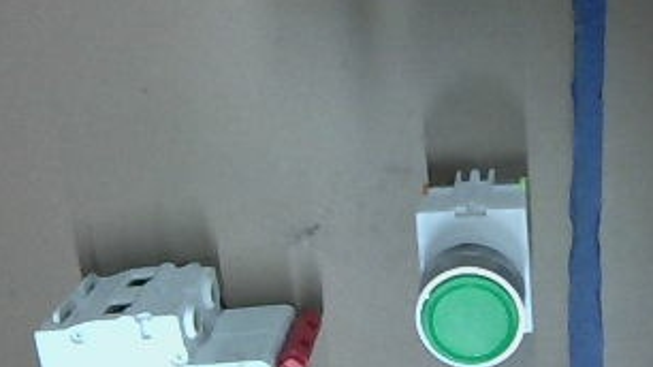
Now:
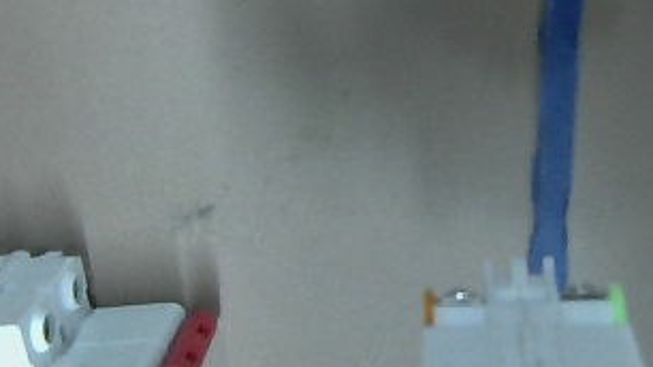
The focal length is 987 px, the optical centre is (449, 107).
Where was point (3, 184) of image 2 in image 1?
[156, 211]
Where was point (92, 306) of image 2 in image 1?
[223, 307]
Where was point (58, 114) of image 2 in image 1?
[200, 156]
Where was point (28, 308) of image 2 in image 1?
[182, 303]
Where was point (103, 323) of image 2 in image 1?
[232, 319]
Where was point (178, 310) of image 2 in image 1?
[290, 310]
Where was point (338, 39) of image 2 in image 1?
[414, 95]
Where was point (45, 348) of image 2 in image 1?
[194, 336]
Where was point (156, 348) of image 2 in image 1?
[276, 337]
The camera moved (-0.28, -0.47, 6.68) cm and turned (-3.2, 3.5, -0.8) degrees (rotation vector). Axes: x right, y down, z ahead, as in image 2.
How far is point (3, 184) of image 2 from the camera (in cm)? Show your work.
Match in image 1: (156, 211)
Lens distortion: small
With the camera's turn undone = (156, 211) rotated by (3.2, -3.5, 0.8) degrees = (89, 152)
Parallax in x = 89 - 3 = 86 px
Pixels from centre = 89 - 449 = -360 px
Depth = (focal length · move right - pixels from centre · move ahead) / parallax = (987 · (-0.28) - (-360) · 6.68) / 86 = (-276.36 - (-2404.8)) / 86 = 2128.44 / 86 = 24.7 cm
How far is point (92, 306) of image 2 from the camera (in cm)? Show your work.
Match in image 1: (223, 307)
Lens distortion: small
With the camera's turn undone = (223, 307) rotated by (3.2, -3.5, 0.8) degrees = (159, 249)
Parallax in x = 159 - 92 = 67 px
Pixels from centre = 159 - 449 = -290 px
Depth = (focal length · move right - pixels from centre · move ahead) / parallax = (987 · (-0.28) - (-290) · 6.68) / 67 = (-276.36 - (-1937.2)) / 67 = 1660.84 / 67 = 24.8 cm
